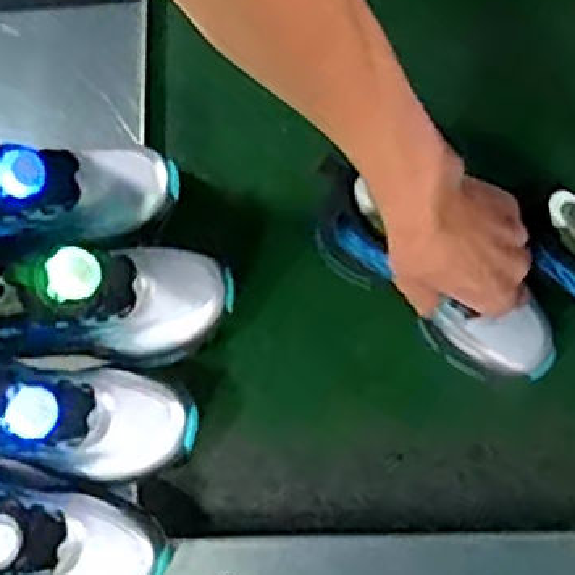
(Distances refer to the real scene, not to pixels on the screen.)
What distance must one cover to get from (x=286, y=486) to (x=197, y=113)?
292 millimetres

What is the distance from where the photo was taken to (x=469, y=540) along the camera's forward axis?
66.5 centimetres

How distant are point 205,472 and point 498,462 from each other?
214 millimetres

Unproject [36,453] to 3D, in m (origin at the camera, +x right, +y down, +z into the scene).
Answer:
(-0.163, 0.106, 0.622)

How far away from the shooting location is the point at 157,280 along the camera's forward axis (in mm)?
640

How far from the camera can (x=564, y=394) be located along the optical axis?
0.700 metres

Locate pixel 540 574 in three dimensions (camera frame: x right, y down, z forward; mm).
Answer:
(173, 194, 654)

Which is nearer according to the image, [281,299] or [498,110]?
[281,299]

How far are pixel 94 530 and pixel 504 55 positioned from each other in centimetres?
50.4

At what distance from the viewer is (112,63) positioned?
2.345ft

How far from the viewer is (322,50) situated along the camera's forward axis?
44.0cm

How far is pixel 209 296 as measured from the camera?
644 millimetres

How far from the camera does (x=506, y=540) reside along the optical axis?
660mm

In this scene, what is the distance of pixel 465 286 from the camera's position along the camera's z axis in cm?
55.3

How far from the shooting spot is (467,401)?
70.6cm

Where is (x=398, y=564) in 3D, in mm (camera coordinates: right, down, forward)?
(77, 191, 667)

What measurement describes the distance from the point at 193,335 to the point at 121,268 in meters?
0.070

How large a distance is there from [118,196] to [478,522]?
1.139 ft

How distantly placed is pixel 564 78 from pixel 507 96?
0.050m
